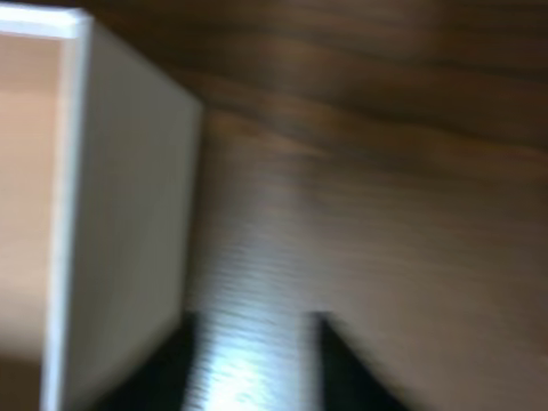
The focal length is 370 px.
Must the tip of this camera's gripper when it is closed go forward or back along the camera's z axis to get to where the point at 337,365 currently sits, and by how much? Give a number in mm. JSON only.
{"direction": "back", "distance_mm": 27}

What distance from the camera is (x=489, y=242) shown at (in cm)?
17.3

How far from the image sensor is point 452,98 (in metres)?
0.168

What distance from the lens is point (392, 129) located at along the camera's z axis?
0.171 metres

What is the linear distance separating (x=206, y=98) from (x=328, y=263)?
3.80 inches

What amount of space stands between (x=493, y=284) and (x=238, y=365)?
126 millimetres

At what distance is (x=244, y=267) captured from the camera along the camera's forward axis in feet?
0.586

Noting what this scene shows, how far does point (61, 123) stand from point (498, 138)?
20.5 centimetres

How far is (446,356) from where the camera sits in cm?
17.7

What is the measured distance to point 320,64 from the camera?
169mm

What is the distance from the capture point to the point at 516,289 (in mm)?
174

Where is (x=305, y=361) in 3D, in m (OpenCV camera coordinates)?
(0.015, 0.076, 0.181)

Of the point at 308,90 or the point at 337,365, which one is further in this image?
the point at 308,90

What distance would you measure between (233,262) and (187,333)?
0.097m

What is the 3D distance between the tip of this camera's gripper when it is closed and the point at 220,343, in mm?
96

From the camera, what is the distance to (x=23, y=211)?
17.9 centimetres

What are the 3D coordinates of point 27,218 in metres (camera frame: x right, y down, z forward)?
(-0.124, 0.007, 0.180)

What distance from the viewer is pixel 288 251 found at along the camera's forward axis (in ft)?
0.581

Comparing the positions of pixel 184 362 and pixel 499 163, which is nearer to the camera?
pixel 184 362

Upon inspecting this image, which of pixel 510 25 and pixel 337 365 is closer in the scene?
pixel 337 365

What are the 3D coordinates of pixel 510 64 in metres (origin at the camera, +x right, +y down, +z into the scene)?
(0.104, -0.062, 0.166)

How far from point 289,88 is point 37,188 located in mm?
134

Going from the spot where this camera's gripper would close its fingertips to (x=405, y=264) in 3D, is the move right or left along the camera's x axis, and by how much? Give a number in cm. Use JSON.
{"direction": "right", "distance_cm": 6.6}

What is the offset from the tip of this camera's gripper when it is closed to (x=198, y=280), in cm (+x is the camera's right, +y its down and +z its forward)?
(-3.2, 0.2, 8.5)

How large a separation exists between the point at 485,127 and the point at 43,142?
20.8 cm
